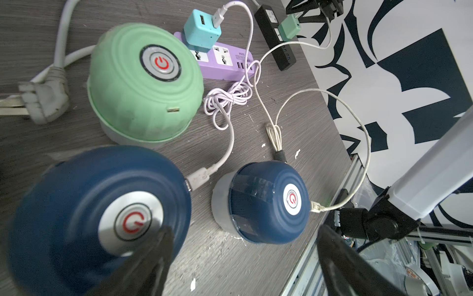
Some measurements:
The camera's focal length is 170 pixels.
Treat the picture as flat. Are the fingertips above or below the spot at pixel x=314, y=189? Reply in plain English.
In the picture, the fingertips are below the spot at pixel x=314, y=189.
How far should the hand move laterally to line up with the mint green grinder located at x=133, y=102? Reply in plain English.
The side offset from the fingertips to the mint green grinder located at x=133, y=102 works out to 74 millimetres left.
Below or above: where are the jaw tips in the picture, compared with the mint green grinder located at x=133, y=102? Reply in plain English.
The jaw tips appear below the mint green grinder located at x=133, y=102 in the picture.
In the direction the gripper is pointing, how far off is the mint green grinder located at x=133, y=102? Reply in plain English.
Only counting the approach direction, the mint green grinder located at x=133, y=102 is forward of the fingertip plane by 50 millimetres.
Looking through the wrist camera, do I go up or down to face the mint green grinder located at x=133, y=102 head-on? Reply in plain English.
From the wrist cam's viewpoint, getting the tool on the mint green grinder located at x=133, y=102 means going up.
